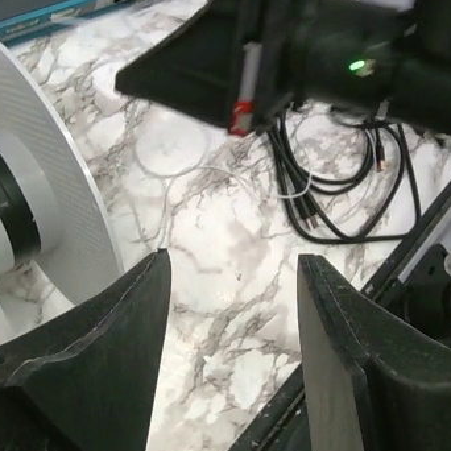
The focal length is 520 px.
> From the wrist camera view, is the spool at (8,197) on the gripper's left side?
Yes
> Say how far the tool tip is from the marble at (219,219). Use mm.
365
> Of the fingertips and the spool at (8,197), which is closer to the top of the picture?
The spool at (8,197)
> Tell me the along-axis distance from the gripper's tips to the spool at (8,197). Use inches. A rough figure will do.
4
